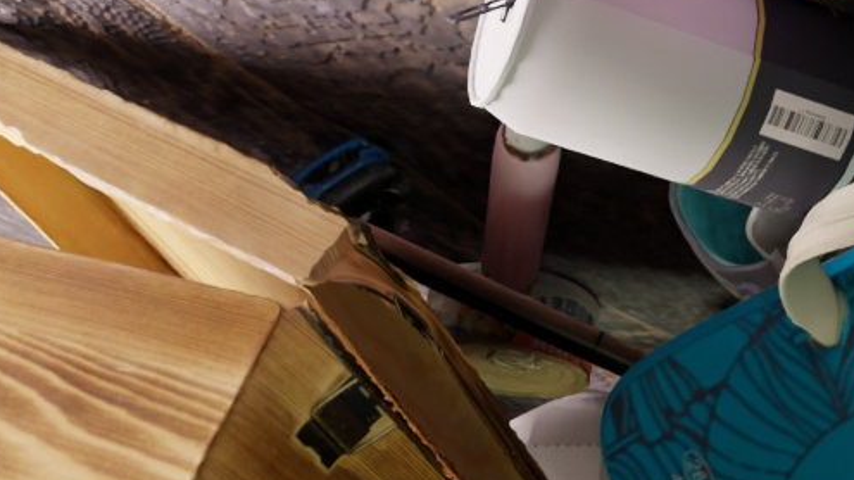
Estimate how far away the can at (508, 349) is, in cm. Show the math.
Edge pixels: (425, 297), (596, 297)
Real size: about 8.3 cm
Apparent size = 596 - 425 = 171 px
Focal length: about 1580 px
Depth = focal length * real size / apparent size = 1580 * 8.3 / 171 = 76.7 cm
